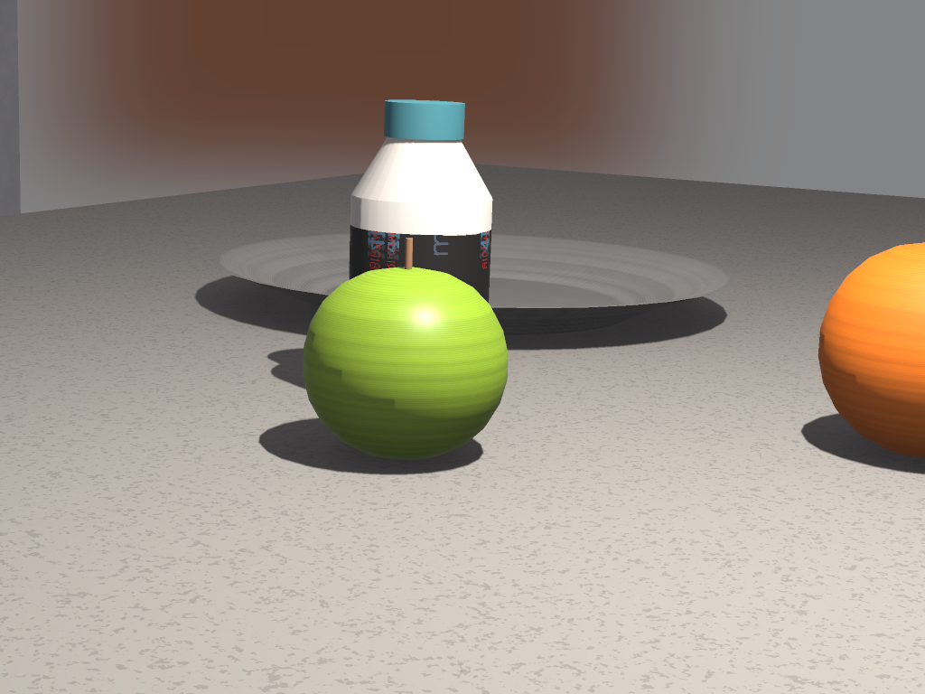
Who's closer to the camera, the surface at (837,429) or the surface at (255,587)? The surface at (255,587).
does the surface at (490,314) sit closer to the lens than the surface at (100,208) does
(Y/N) Y.
Pick the nearer of the surface at (395,259) and the surface at (608,291). The surface at (395,259).
The surface at (229,491) is how far from the camera? Approximately 20 inches.
